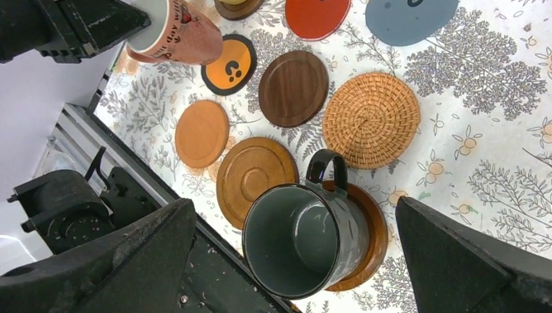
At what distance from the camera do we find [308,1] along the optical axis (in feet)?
1.372

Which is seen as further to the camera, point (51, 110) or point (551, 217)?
point (51, 110)

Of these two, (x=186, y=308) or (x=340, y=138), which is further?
(x=186, y=308)

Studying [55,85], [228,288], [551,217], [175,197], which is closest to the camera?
[551,217]

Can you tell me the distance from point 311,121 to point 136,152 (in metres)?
0.292

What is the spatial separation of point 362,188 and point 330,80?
124 millimetres

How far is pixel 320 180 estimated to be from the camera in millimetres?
290

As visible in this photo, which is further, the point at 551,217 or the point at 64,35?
the point at 64,35

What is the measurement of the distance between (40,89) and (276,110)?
1.527ft

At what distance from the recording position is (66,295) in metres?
0.070

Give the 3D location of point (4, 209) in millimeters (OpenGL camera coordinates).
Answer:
(-281, -55, -384)

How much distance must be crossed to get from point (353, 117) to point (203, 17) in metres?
0.192

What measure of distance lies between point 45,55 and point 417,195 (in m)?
0.371

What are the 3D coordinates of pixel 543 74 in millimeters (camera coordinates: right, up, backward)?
(224, 68, -285)

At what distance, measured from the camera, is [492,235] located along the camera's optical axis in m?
0.289

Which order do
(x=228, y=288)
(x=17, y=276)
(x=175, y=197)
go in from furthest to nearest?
(x=175, y=197), (x=228, y=288), (x=17, y=276)

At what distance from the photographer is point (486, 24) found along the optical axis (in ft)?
1.031

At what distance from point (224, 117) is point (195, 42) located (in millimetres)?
108

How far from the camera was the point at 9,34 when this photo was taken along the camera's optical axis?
0.283m

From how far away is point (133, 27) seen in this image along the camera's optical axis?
371 mm

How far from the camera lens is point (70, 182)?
41.3 centimetres

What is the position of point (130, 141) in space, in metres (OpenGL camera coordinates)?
(-0.221, 0.023, -0.560)

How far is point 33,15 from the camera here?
29.3cm
